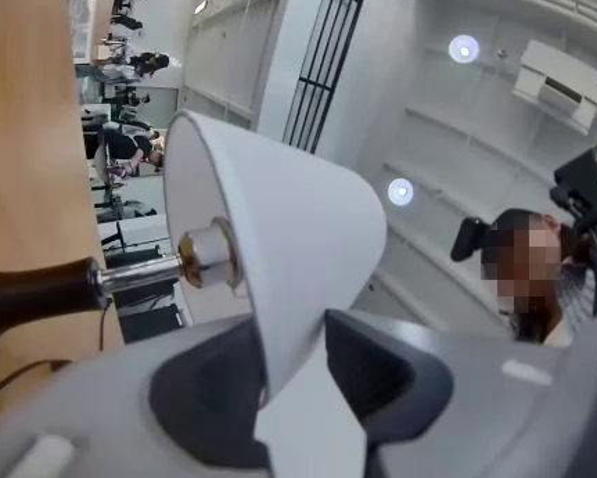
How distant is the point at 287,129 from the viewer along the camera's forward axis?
285.6cm

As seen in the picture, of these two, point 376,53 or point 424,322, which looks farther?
point 424,322

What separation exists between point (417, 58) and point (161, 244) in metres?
6.082

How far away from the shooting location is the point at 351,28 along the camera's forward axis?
215.7 cm

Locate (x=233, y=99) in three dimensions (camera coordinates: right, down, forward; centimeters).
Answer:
(-111.0, -237.6, 295.8)

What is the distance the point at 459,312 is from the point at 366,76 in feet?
17.659

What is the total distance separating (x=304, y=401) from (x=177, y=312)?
5.627 feet

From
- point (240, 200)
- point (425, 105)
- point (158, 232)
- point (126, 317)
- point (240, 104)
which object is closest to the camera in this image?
point (240, 200)

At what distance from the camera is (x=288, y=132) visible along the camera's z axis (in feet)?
9.523

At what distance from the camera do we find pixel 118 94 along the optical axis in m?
3.985

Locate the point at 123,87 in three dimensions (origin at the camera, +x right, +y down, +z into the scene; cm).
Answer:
(-518.3, -431.6, 397.5)

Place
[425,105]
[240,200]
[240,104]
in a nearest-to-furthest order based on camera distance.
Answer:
[240,200] < [240,104] < [425,105]

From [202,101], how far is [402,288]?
6.676 m

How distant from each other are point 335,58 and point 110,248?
3945 millimetres

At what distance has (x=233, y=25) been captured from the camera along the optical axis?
8.211ft

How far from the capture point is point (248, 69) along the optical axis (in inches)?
98.68

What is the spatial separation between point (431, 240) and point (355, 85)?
146.64 inches

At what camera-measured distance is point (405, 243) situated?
4.820 metres

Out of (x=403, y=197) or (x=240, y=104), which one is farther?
(x=403, y=197)

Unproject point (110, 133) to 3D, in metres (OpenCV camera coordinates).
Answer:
(-2.036, -1.076, 1.564)

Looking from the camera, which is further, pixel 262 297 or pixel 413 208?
pixel 413 208

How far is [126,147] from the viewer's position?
172.5cm

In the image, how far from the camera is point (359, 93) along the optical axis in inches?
124.50
